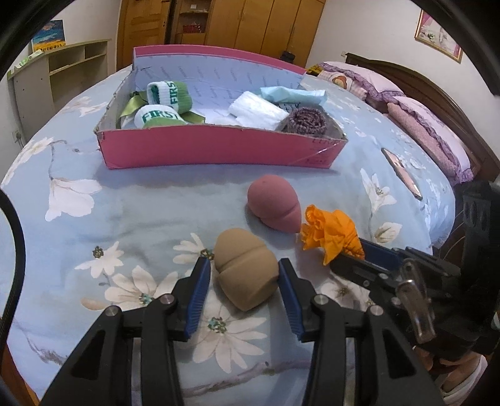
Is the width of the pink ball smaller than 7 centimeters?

yes

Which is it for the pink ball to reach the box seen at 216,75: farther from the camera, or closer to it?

farther

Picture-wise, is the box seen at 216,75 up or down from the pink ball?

up

